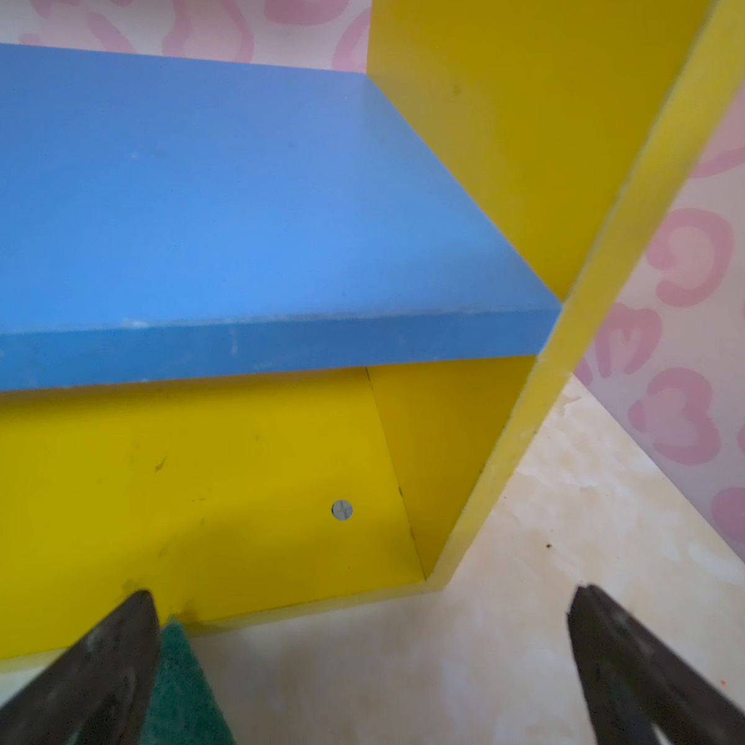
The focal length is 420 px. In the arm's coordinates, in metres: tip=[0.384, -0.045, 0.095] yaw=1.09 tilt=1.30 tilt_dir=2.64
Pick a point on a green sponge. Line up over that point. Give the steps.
Green sponge: pixel (183, 720)
Spot straight below the gripper: (342, 707)
Error right in the image ≈ -0.050 m
Error up in the image ≈ -0.007 m
Image right, in the arm's axes = (cos(yaw), sin(yaw)) = (cos(1.09), sin(1.09)) = (0.462, 0.887)
Image up, in the arm's axes = (-sin(yaw), cos(yaw)) = (-0.887, 0.462)
Move = error right × image right + error up × image up = -0.050 × (0.462, 0.887) + (-0.007) × (-0.887, 0.462) = (-0.017, -0.048) m
Goal = tip + move = (0.384, -0.045) + (-0.017, -0.048) = (0.367, -0.093) m
Distance to move = √((-0.017)² + (-0.048)²) = 0.051 m
Lined up already (within 0.02 m)? 0.051 ≥ 0.02, so no
